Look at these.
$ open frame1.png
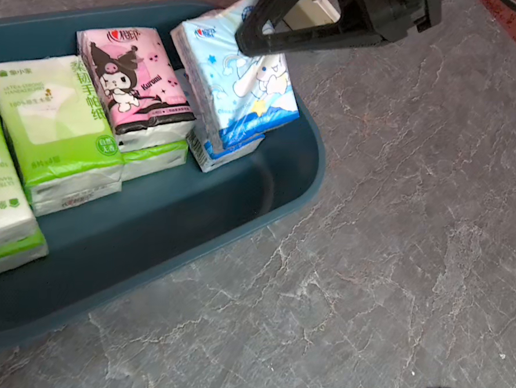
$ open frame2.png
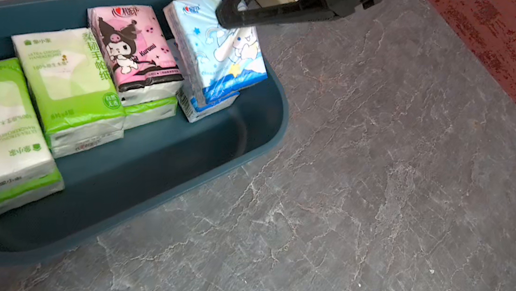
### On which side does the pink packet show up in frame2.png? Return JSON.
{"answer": "left"}

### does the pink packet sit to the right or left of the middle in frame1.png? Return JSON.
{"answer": "left"}

